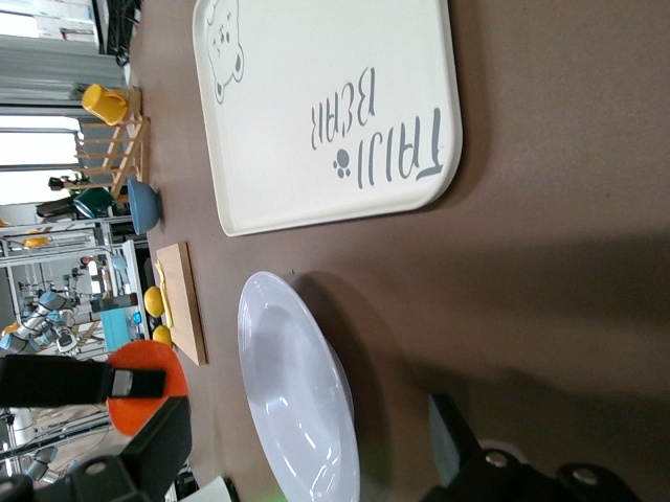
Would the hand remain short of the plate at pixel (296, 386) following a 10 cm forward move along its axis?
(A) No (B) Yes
B
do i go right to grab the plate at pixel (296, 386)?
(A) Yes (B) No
B
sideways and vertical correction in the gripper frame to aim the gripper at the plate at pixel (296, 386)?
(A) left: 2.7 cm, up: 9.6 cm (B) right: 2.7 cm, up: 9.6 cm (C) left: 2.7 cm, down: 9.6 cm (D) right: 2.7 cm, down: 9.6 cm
C
